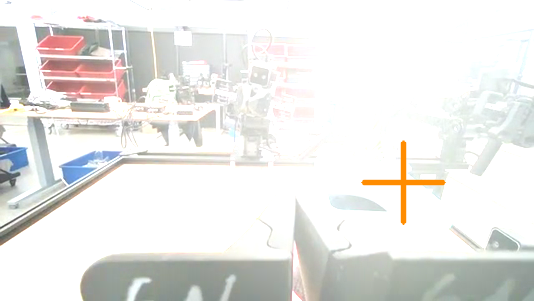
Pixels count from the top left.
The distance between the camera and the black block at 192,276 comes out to 3 centimetres.
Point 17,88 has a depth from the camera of 431 centimetres.
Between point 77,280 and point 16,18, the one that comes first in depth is point 77,280.
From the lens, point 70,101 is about 233 centimetres away.
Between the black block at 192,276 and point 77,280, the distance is 41 centimetres.
